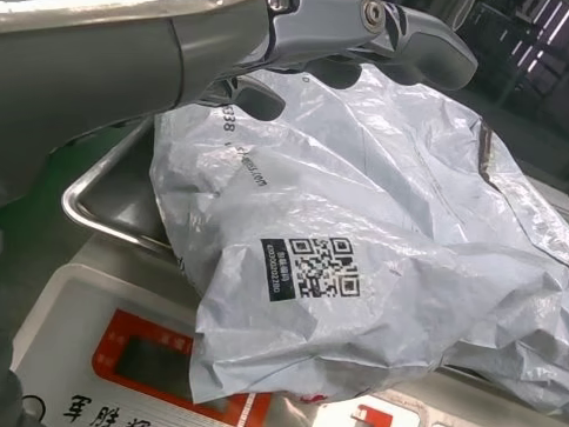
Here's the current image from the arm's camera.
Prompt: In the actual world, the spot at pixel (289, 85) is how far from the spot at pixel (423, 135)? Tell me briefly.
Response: Straight line: 17.5 cm.

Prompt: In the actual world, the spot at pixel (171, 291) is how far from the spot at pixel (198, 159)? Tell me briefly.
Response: Straight line: 6.6 cm.

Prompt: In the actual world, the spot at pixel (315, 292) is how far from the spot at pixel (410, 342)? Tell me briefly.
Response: Straight line: 4.9 cm.

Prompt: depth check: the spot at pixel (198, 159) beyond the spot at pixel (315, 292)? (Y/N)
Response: Y

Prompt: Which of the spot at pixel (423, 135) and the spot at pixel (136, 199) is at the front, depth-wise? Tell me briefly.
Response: The spot at pixel (136, 199), it seems.

